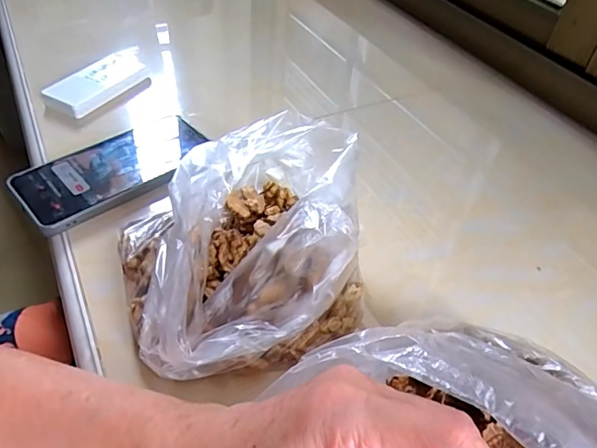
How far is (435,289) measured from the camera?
0.35 meters

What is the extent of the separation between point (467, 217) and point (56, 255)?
33.5 centimetres

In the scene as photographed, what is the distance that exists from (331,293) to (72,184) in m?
0.24

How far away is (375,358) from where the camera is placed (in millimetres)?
188

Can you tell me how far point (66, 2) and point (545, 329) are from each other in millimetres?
857

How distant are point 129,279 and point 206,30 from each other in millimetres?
1118

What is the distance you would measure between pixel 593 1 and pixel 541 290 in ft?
1.08

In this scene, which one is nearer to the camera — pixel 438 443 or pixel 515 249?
pixel 438 443

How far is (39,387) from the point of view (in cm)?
23.8

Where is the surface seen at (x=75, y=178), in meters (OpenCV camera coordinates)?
(-0.183, -0.038, 0.389)

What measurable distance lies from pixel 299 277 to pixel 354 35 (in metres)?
0.78

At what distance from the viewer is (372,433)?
0.16 metres

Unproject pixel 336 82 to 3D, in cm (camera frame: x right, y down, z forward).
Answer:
(8.6, -31.9, 106.2)

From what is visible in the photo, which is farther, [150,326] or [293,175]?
[293,175]

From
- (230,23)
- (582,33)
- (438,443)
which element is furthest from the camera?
(230,23)

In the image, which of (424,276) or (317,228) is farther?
(424,276)

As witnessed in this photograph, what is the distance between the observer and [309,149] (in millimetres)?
351

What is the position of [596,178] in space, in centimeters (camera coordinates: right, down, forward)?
(29.6, -4.5, 47.0)

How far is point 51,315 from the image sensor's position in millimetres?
361

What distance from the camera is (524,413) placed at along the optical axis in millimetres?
162

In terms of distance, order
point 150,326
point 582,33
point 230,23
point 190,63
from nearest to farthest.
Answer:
1. point 150,326
2. point 582,33
3. point 230,23
4. point 190,63

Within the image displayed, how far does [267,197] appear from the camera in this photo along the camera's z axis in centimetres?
35.7

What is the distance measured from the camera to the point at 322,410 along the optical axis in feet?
0.56
